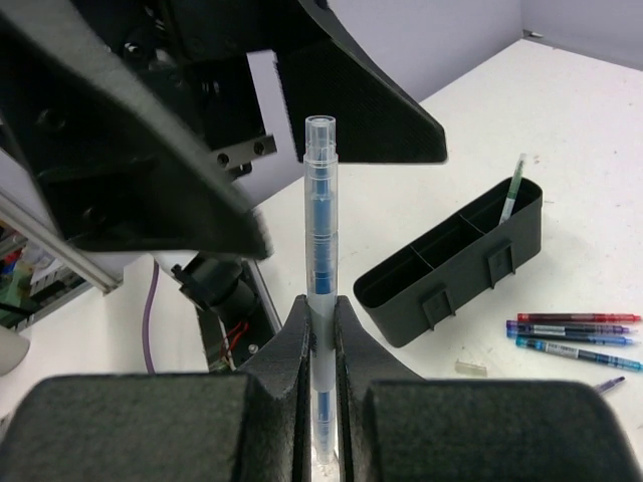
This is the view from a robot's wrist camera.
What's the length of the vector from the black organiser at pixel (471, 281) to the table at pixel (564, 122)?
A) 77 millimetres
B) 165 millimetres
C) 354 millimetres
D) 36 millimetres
C) 354 millimetres

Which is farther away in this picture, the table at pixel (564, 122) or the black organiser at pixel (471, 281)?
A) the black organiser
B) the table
B) the table

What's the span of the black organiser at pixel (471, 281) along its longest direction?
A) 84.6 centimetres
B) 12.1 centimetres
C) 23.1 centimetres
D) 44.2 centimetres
C) 23.1 centimetres

